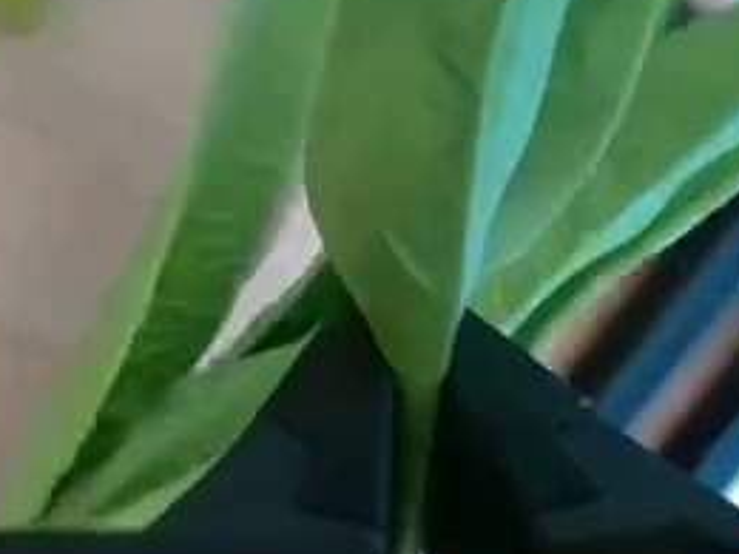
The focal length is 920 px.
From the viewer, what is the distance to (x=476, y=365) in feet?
0.28

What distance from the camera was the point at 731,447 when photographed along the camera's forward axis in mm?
319

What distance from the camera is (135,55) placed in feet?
0.69

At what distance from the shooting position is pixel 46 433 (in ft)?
0.81

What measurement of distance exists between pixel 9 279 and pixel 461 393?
17.2 cm

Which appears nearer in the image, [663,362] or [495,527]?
[495,527]

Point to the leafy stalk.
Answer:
[464,55]

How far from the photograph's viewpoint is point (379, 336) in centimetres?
9.3

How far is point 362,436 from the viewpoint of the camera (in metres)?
0.07

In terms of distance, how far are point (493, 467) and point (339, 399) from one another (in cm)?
1.5

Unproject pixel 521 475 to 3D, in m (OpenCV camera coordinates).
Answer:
(0.011, 0.014, 0.068)

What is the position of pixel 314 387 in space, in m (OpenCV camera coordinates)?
(-0.005, 0.010, 0.082)

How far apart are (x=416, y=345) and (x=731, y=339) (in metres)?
0.24

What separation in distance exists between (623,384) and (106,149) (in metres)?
0.17

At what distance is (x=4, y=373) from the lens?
0.768 feet

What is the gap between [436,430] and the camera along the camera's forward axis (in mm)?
82

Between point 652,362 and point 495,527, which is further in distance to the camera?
point 652,362
